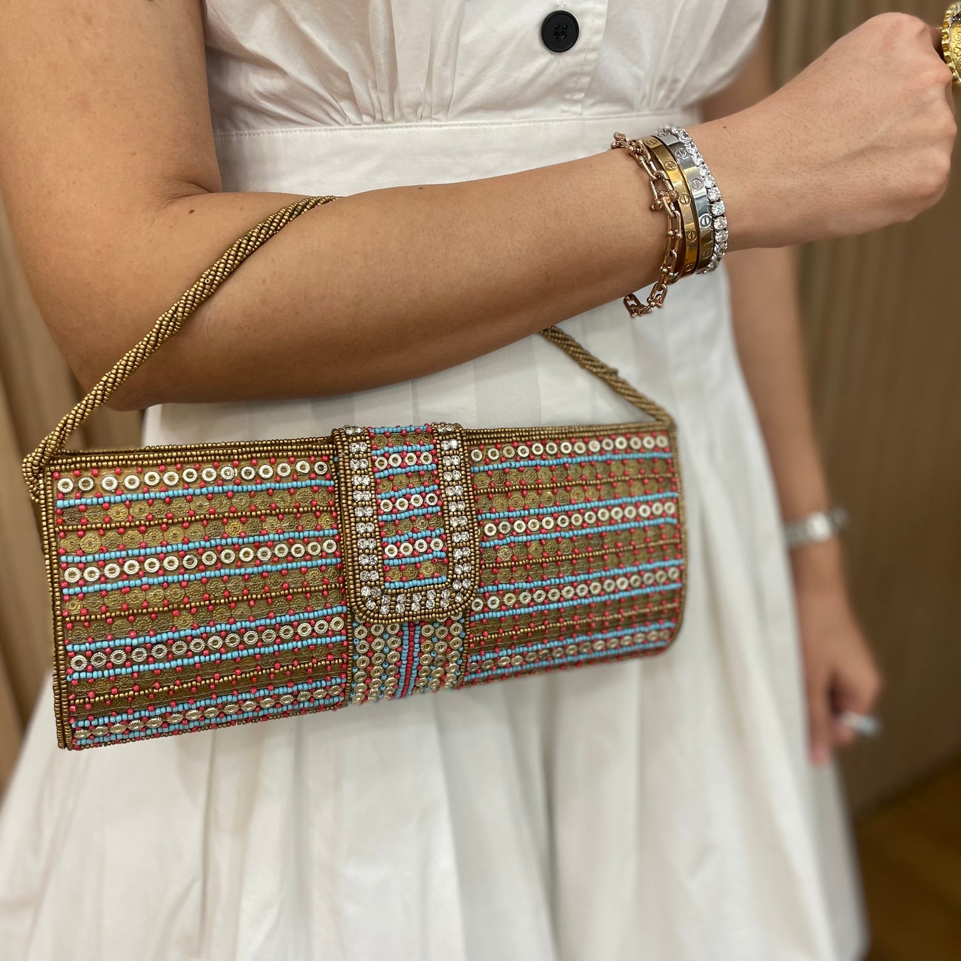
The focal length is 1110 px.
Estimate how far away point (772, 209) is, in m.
0.467
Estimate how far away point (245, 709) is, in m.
0.444
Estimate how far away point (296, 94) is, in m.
0.471
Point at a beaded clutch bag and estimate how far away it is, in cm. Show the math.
Pixel: (346, 556)
Opposite edges: (53, 585), (682, 528)
Apparent size = sqrt((682 - 53)^2 + (585 - 528)^2) = 632 px
Physical size ≈ 25.5 cm
Distance from the camera = focal length * physical size / apparent size = 1110 * 25.5 / 632 = 44.8 cm
